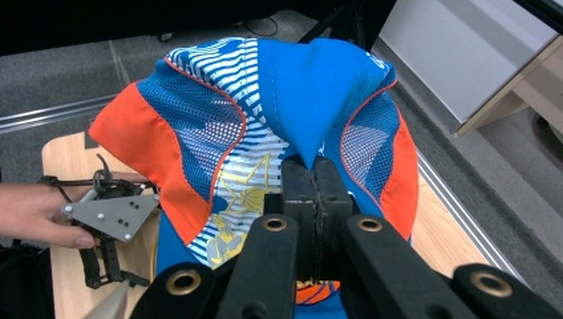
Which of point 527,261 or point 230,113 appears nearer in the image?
point 230,113

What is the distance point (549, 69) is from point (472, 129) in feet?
1.457

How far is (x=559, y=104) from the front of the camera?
1.087 metres

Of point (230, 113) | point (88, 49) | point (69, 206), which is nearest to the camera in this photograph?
point (230, 113)

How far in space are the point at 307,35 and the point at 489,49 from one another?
31.88 inches

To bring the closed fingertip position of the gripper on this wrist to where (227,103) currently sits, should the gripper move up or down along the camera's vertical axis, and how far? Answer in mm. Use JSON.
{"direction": "up", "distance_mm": 30}

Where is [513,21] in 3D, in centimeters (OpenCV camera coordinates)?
(89.4, -52.8, 110.3)

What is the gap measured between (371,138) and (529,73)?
4.604ft

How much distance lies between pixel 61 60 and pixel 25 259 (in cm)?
131.5

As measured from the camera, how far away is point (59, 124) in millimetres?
1195

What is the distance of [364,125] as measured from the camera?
0.140 m

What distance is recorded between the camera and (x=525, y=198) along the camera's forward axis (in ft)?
4.338

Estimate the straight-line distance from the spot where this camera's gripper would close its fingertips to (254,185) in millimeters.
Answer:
26

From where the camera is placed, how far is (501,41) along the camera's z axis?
1157 millimetres

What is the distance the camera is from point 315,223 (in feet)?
0.269

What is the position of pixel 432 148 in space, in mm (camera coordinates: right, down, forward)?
(740, -54, 1408)

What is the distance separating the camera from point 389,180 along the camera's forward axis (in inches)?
5.62

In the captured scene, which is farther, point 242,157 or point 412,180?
point 412,180

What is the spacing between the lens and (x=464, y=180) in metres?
1.333

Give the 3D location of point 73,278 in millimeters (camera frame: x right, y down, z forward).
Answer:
(-270, 155, 373)

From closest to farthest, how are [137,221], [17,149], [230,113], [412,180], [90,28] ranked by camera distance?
[230,113]
[412,180]
[137,221]
[17,149]
[90,28]

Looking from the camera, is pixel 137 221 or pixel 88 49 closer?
pixel 137 221

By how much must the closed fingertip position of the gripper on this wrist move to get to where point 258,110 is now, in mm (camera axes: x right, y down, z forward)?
(-18, -26, 4)

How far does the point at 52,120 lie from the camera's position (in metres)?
1.199

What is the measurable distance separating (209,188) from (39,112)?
1471 millimetres

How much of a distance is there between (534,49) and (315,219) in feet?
4.716

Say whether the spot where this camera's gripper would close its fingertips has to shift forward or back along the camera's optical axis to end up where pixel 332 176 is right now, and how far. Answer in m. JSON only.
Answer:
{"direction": "back", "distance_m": 0.018}
